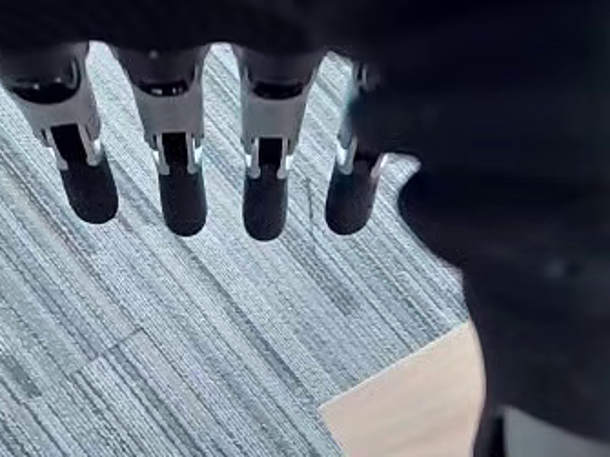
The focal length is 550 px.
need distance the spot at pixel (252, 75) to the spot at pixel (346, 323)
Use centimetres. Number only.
51.6

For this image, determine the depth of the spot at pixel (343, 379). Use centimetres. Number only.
58.4

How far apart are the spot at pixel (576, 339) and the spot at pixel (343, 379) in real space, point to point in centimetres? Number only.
55.6

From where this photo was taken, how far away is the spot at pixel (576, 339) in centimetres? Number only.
5.0

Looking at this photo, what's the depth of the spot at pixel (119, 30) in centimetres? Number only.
7.8

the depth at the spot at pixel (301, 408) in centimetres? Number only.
54.8

